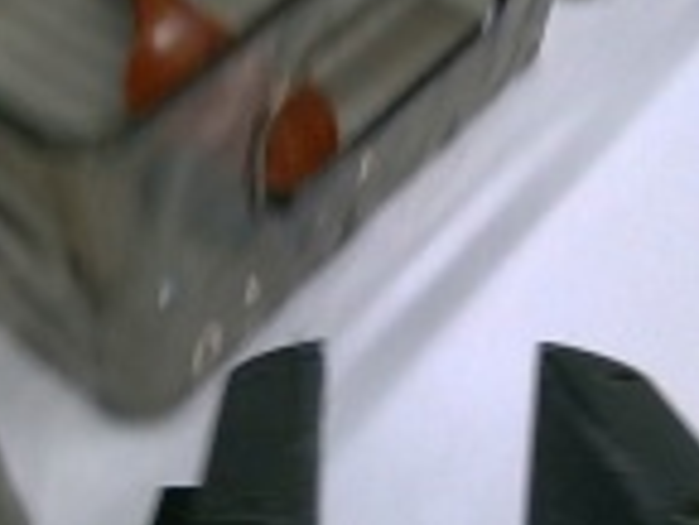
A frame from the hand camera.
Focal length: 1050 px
Q: How far do you reckon pixel (x=373, y=40) is from pixel (x=31, y=50), in mm? A rough figure will do.
A: 86 millimeters
Q: whether pixel (x=31, y=50) is farther from the viewer than pixel (x=7, y=488)
A: yes
Q: Can you tell how far pixel (x=474, y=175) is from the camera, in mm? A rough figure will do.
A: 247 millimeters
Q: What distance is there between pixel (x=474, y=175) and pixel (x=7, y=488), in mm? A rough figure will do.
A: 130 millimeters
Q: What's the range from the camera to pixel (x=580, y=378), in mm? A rough figure will do.
A: 93 millimeters
